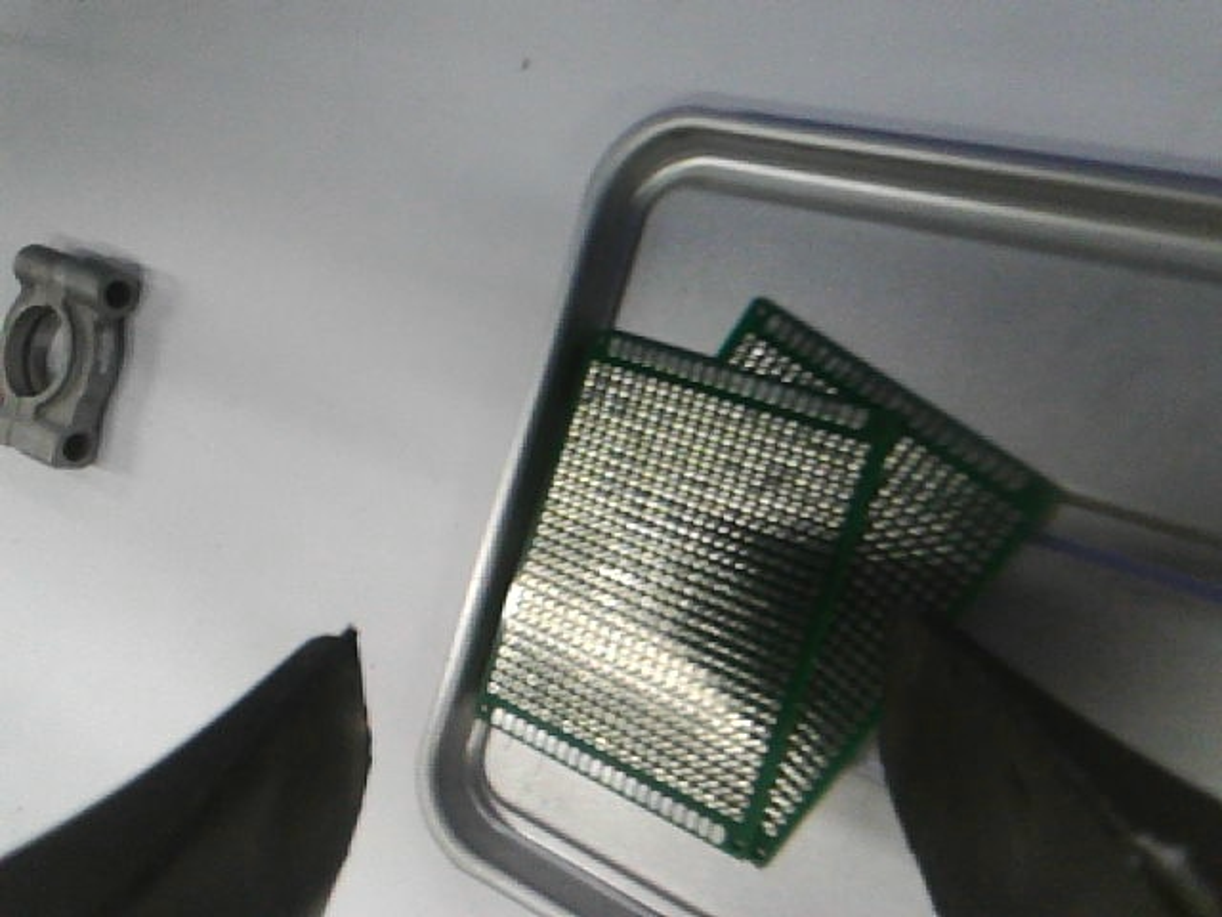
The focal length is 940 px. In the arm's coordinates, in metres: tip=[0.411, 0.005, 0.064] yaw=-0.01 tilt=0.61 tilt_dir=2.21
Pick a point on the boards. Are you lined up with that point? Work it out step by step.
Boards: pixel (631, 658)
Going straight down, the gripper lands at: (747, 647)
Gap right in the image: about -0.024 m
Gap up in the image: about -0.002 m
Image right, in the arm's axes = (cos(yaw), sin(yaw)) = (cos(-0.01), sin(-0.01)) = (1.000, -0.010)
Image up, in the arm's axes = (-sin(yaw), cos(yaw)) = (0.010, 1.000)
Move = gap right * image right + gap up * image up = -0.024 * (1.000, -0.010) + (-0.002) * (0.010, 1.000) = (-0.024, -0.002) m
Target = tip + move = (0.411, 0.005) + (-0.024, -0.002) = (0.387, 0.003) m
Length of the move = sqrt((-0.024)^2 + (-0.002)^2) = 0.024 m
Lined up (within 0.02 m)? 0.024 >= 0.02, so no
